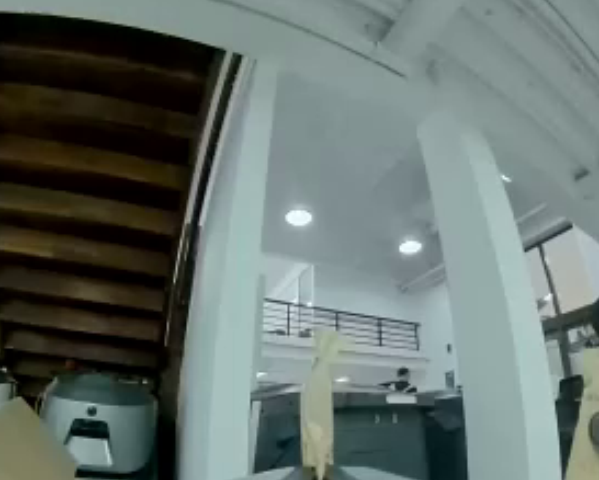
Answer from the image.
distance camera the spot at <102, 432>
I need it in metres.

1.10 meters.

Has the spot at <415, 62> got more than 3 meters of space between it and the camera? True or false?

False.

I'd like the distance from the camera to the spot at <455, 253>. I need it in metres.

1.22 meters.

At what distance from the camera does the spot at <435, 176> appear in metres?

1.46 meters.

